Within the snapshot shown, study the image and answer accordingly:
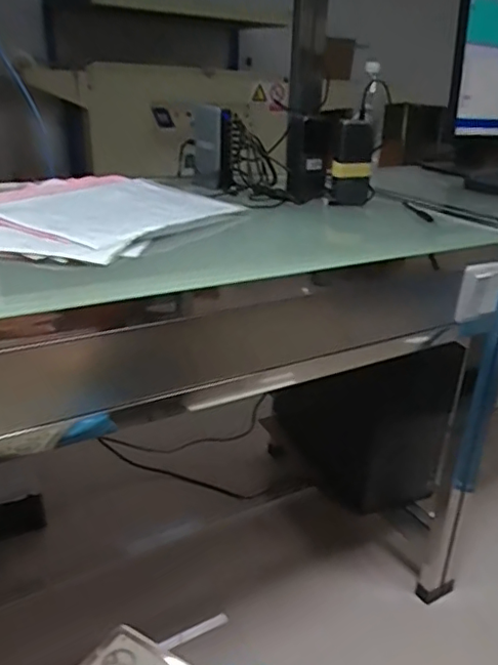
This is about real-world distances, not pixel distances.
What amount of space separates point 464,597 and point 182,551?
58.7 cm

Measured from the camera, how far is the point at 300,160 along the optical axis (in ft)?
3.295

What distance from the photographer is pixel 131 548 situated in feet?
3.715

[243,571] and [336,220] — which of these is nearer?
[336,220]

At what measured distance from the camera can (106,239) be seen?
660 millimetres

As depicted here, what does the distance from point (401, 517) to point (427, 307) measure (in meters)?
0.495

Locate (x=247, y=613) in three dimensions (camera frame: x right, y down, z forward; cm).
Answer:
(-0.3, 57.5, 115.8)

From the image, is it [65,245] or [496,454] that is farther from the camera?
[496,454]

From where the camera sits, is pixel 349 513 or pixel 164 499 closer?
pixel 349 513

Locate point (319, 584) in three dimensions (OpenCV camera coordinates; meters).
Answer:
(0.147, 0.529, 1.182)

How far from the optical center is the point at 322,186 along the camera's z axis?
1.022 metres

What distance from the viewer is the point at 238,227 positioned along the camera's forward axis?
85.7cm

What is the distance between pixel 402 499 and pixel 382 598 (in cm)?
20.5

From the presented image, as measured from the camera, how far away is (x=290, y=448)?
1.531m

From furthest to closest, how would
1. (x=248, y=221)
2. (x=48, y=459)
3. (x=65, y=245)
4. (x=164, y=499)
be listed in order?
(x=164, y=499) → (x=48, y=459) → (x=248, y=221) → (x=65, y=245)

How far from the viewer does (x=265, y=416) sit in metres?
1.535

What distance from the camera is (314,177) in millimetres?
1014

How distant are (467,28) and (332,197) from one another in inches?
21.83

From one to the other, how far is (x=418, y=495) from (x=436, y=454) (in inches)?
3.86

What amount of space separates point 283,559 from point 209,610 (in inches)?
7.12

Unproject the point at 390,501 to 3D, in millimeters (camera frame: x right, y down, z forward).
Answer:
(296, 353, 1176)

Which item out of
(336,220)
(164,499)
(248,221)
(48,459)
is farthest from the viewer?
(164,499)

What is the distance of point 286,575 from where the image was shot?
1.194 metres
